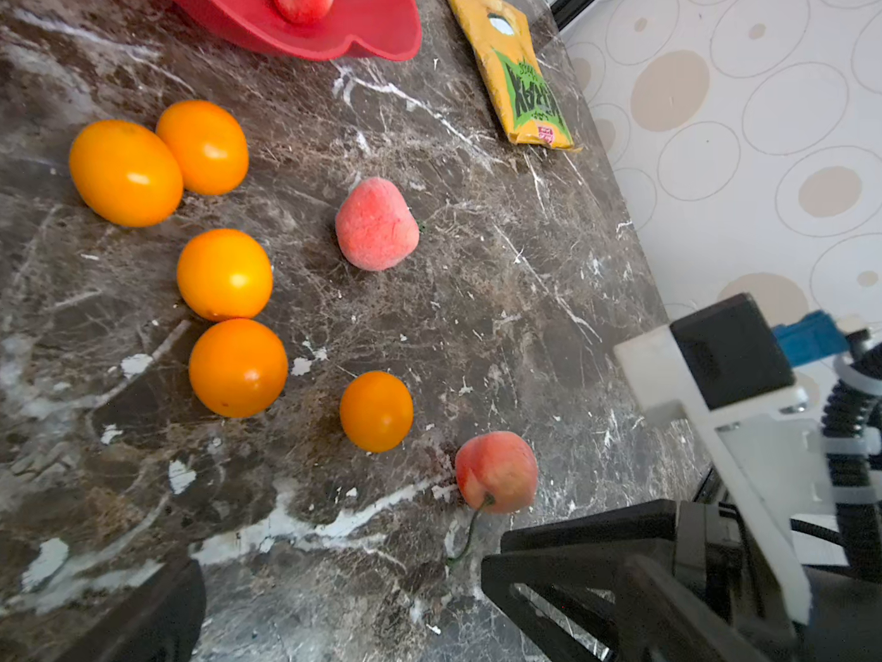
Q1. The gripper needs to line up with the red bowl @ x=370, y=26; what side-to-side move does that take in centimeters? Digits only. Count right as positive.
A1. -2.2

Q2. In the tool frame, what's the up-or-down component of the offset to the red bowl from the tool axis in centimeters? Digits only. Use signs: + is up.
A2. 12.8

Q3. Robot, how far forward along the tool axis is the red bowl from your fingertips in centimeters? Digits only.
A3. 23.9

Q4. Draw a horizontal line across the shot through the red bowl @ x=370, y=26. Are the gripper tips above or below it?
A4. below

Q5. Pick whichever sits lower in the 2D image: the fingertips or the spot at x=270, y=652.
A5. the spot at x=270, y=652

